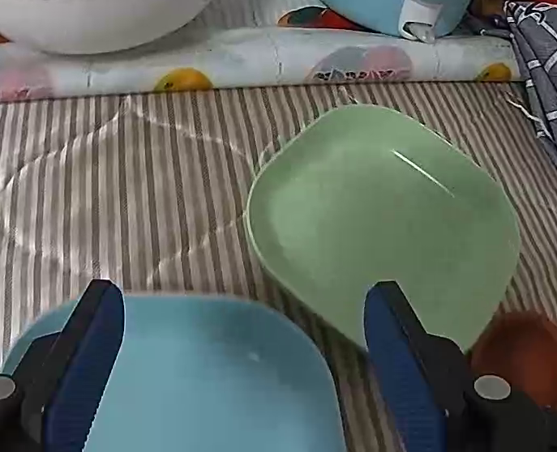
Input: Compared with the green square plate at x=381, y=215, is the point at x=480, y=117 farther from the camera?
Output: Yes.
Input: From the camera, how far is the small brown bowl at x=527, y=364?
Output: Around 24.3 cm.
Input: depth of the point at x=270, y=9
Output: Around 37.7 cm.
Input: The point at x=77, y=342 or the point at x=219, y=412, which one's closer?
Output: The point at x=77, y=342.
Input: As seen in the photo, which lies farther from the camera: the point at x=460, y=137 or the point at x=20, y=189?
Output: The point at x=460, y=137.
Input: Quick one: depth of the point at x=206, y=366?
Output: Around 22.1 cm.
